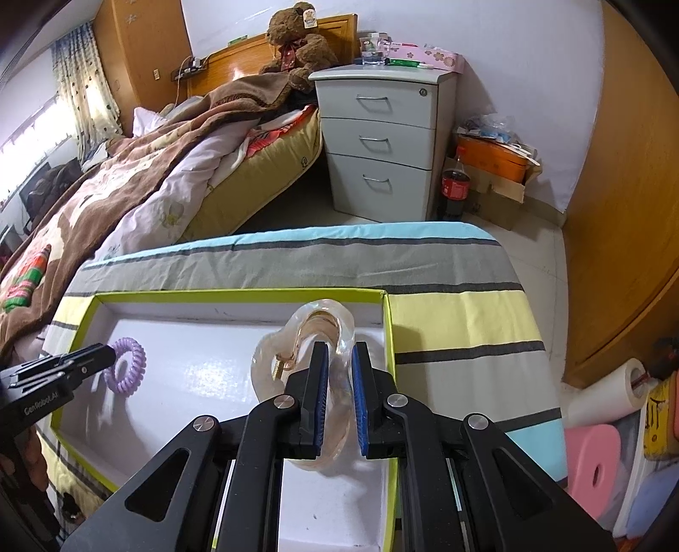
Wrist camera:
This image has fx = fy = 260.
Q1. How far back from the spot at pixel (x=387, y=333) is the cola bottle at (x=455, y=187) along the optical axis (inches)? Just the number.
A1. 25.8

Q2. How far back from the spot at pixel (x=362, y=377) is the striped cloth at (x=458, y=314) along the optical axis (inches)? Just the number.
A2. 3.2

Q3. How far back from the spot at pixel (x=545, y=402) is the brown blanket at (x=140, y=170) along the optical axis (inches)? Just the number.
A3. 21.8

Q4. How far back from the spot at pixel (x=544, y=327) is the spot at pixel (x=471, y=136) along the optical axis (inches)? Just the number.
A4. 6.0

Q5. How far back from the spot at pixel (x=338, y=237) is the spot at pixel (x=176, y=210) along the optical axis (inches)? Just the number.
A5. 10.4

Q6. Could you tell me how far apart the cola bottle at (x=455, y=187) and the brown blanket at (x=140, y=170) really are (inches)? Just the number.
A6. 44.1

